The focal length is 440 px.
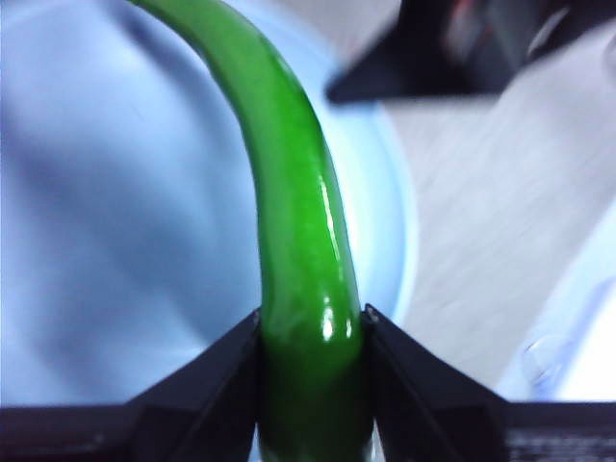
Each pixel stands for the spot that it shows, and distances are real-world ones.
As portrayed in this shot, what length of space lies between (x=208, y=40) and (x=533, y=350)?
298mm

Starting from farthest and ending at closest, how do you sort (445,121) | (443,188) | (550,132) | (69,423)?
(550,132) → (445,121) → (443,188) → (69,423)

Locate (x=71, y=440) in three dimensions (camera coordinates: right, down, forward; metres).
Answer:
(-0.037, 0.032, 0.067)

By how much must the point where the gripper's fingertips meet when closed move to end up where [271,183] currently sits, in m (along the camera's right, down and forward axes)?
(-0.013, -0.042, 0.003)

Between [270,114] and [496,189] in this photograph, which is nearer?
[270,114]

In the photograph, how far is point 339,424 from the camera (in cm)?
12.3

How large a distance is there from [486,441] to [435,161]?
11.84 inches

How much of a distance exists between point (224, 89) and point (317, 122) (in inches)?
1.36

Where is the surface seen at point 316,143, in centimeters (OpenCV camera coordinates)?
(0.0, -2.8, 14.1)

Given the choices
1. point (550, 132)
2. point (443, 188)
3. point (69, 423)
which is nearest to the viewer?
point (69, 423)

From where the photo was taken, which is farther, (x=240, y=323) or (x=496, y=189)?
(x=496, y=189)

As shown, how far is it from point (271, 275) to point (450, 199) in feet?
0.812

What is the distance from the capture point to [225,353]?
0.117 metres

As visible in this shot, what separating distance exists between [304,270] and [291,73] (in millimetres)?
71

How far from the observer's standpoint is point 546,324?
12.91 inches

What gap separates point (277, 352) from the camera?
126mm

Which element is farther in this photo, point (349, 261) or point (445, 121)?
point (445, 121)

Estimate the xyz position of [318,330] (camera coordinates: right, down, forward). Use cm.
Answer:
(0.1, 2.8, 12.4)

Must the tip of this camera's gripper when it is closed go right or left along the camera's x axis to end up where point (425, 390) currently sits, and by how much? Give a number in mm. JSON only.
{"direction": "right", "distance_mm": 24}

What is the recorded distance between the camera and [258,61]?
148 millimetres

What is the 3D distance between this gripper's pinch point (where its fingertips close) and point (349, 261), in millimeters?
21

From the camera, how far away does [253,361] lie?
0.409 feet

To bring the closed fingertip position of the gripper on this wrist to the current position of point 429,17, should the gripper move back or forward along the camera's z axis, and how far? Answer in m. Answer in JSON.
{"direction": "forward", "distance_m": 0.048}

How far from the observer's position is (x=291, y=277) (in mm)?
127

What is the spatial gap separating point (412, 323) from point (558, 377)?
0.121 metres

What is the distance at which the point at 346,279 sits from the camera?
0.131 metres

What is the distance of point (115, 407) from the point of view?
0.268 feet
